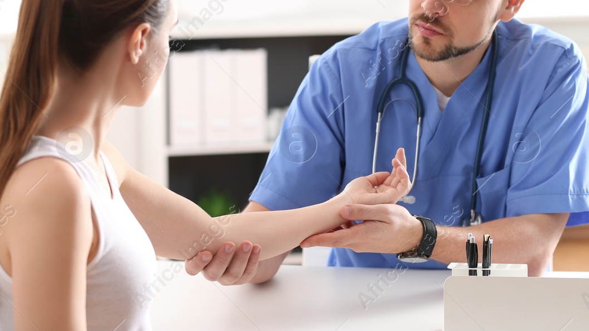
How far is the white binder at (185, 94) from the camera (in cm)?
459.1
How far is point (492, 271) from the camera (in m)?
3.202
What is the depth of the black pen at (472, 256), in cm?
319.7
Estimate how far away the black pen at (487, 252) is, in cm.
319.7
